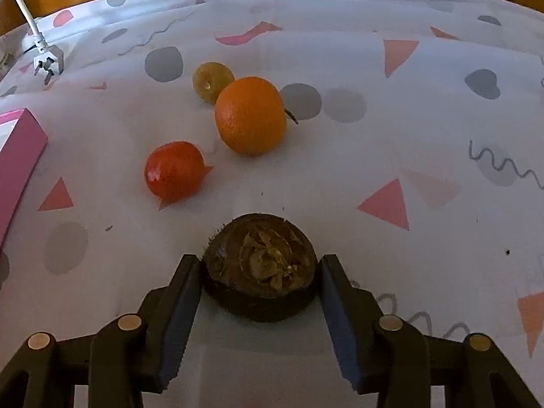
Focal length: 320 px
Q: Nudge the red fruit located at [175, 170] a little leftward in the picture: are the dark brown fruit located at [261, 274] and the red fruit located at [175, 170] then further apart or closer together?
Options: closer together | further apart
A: further apart
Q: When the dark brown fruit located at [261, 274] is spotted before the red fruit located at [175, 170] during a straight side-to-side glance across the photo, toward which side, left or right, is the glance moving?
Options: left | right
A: left
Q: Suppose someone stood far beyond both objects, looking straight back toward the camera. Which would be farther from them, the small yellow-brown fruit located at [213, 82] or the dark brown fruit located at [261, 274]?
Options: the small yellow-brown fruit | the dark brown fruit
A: the dark brown fruit
